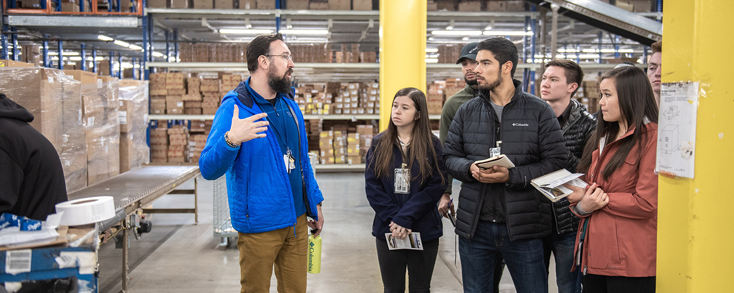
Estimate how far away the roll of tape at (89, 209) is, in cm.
124.6
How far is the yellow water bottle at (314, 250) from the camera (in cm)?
252.9
